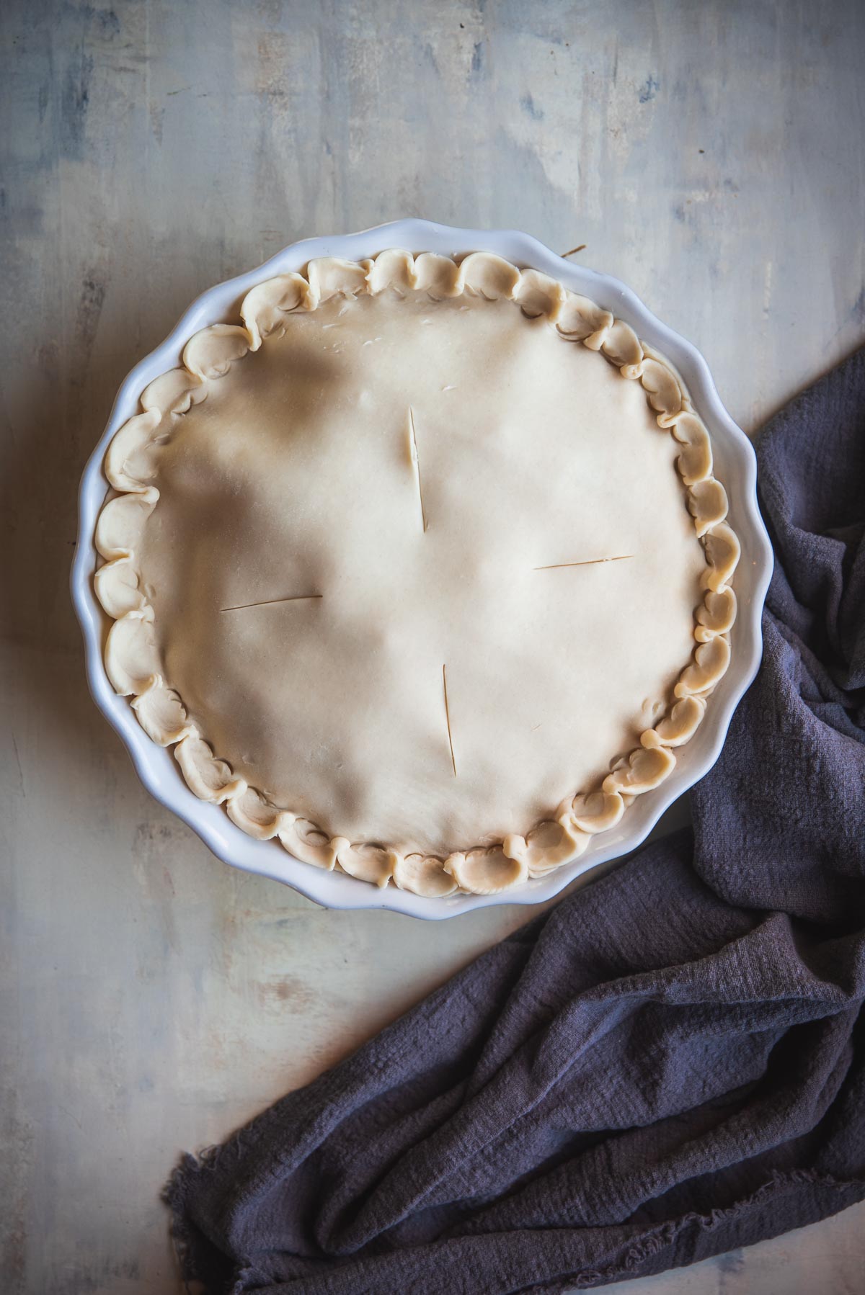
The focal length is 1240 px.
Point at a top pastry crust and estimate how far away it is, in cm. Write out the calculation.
Position in the image: (418, 567)
Opposite edges: (189, 345), (646, 790)
Size in pixels = √((646 − 189)² + (790 − 345)²) = 638 px
Physical size ≈ 24.8 cm
Distance = focal length × physical size / size in pixels = 1240 × 24.8 / 638 = 48.2 cm
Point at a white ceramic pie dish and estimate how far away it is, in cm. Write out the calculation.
Position in the image: (741, 521)
Opposite edges: (154, 795), (699, 355)
Size in pixels = √((699 − 154)² + (795 − 355)²) = 700 px
Physical size ≈ 27.7 cm
Distance = focal length × physical size / size in pixels = 1240 × 27.7 / 700 = 49.1 cm
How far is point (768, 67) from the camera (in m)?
0.566
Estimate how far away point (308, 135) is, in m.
0.554
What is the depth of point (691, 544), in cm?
49.7
